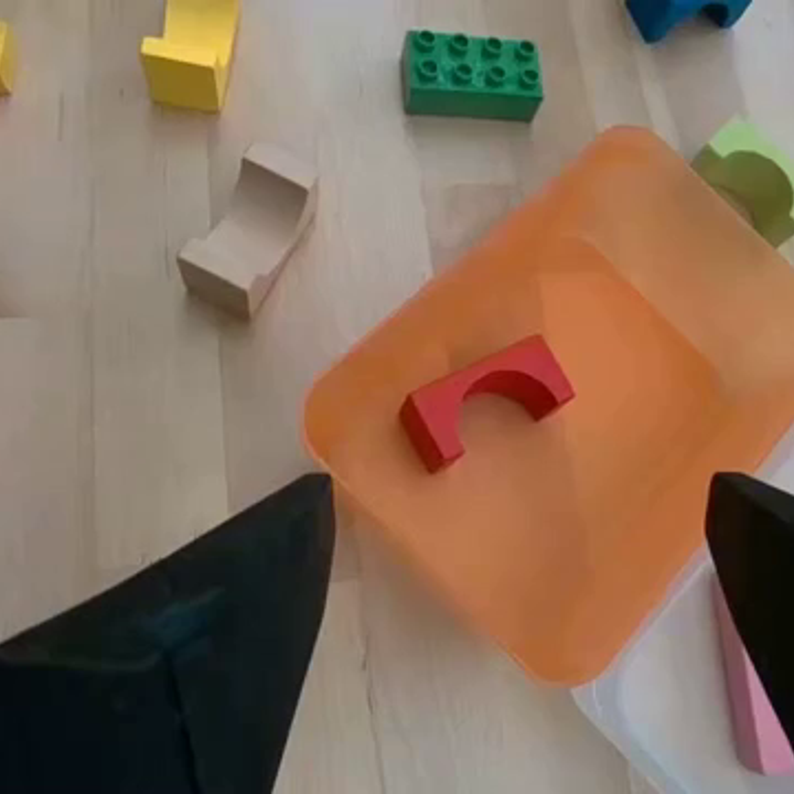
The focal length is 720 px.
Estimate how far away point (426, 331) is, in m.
0.300
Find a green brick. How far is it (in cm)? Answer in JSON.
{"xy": [475, 73], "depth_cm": 32.9}
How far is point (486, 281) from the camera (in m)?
0.309
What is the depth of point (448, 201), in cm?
33.3
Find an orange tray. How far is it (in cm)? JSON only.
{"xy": [631, 420], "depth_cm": 32.1}
